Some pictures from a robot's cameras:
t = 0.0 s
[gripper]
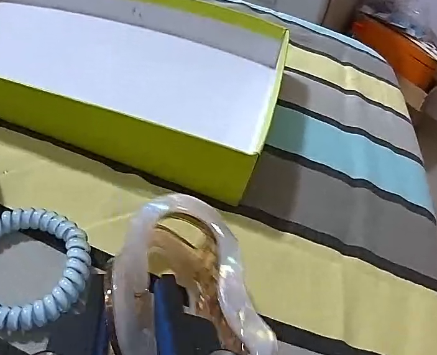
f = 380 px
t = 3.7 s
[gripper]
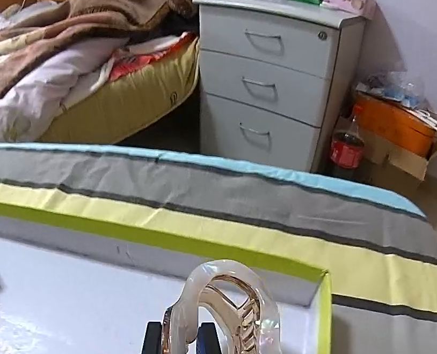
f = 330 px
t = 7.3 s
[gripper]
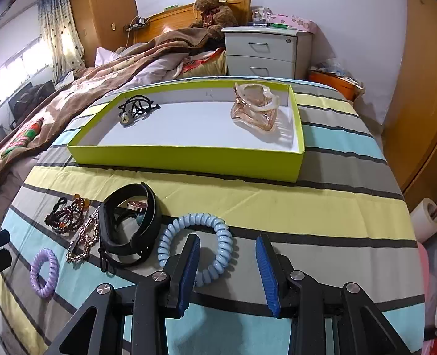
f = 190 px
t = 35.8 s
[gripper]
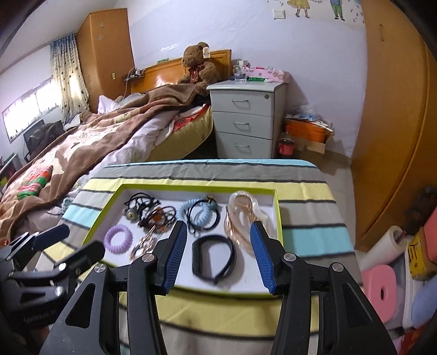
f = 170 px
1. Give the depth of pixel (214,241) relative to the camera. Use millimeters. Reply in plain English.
Pixel (214,241) lies at roughly 219 mm from the camera.
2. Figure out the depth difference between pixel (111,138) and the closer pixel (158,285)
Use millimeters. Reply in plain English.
Seen from the camera, pixel (111,138) lies further off than pixel (158,285) by about 731 mm.
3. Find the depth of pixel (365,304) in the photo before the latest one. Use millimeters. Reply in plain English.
Relative to the camera, pixel (365,304) in the photo before the latest one sits at a depth of 44 mm.
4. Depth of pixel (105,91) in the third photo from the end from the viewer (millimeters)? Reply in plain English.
As far as I can tell, pixel (105,91) in the third photo from the end is 762 mm from the camera.
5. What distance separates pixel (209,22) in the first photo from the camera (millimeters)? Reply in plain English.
The camera is separated from pixel (209,22) in the first photo by 272 mm.
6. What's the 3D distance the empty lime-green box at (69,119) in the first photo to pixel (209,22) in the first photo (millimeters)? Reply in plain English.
Pixel (209,22) in the first photo lies at a distance from the empty lime-green box at (69,119) in the first photo of about 152 mm.
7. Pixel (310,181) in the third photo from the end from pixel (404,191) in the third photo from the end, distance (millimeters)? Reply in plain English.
The vector from pixel (310,181) in the third photo from the end to pixel (404,191) in the third photo from the end has a length of 881 mm.
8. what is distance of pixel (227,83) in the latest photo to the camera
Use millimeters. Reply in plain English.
The distance between the lens and pixel (227,83) in the latest photo is 933 mm.
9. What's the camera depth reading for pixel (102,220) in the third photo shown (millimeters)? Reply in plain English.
Measured from the camera, pixel (102,220) in the third photo shown is 127 mm away.
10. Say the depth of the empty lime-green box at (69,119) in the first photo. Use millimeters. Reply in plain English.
Looking through the camera, the empty lime-green box at (69,119) in the first photo is about 167 mm away.
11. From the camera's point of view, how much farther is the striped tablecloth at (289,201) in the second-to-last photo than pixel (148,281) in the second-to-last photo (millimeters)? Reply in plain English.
The front-to-back separation from pixel (148,281) in the second-to-last photo back to the striped tablecloth at (289,201) in the second-to-last photo is 73 mm.
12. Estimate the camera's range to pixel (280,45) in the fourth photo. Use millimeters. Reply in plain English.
The distance from the camera to pixel (280,45) in the fourth photo is 863 mm.
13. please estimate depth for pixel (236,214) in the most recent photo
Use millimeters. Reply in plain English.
The range from the camera to pixel (236,214) in the most recent photo is 211 mm.
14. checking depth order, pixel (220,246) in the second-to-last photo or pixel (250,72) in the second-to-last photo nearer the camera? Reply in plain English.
Checking pixel (220,246) in the second-to-last photo against pixel (250,72) in the second-to-last photo, the one with less depth is pixel (220,246) in the second-to-last photo.
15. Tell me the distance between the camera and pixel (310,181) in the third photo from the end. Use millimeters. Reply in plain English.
The z-distance from the camera to pixel (310,181) in the third photo from the end is 277 mm.
